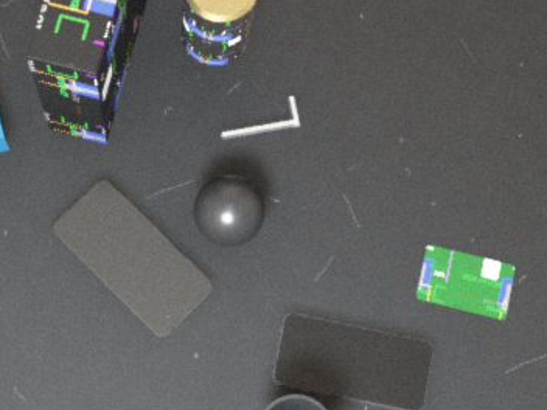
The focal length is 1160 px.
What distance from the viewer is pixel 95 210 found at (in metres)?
1.092

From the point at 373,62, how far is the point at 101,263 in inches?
13.16

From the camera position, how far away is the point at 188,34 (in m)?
1.096

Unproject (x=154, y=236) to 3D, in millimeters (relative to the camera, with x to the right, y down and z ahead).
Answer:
(-112, 30, 1092)

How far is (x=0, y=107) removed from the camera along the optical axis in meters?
1.114

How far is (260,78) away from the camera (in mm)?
1146

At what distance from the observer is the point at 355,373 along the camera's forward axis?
108.0cm

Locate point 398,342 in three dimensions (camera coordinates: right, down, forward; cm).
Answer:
(11.6, 12.8, 109.1)

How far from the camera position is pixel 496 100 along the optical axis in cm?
116.4

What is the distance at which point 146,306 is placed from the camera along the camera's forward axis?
1076 mm

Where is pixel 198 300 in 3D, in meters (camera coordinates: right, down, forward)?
(-0.070, 0.089, 1.082)

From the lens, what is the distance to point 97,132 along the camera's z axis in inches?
42.73

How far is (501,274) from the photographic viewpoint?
3.685 ft
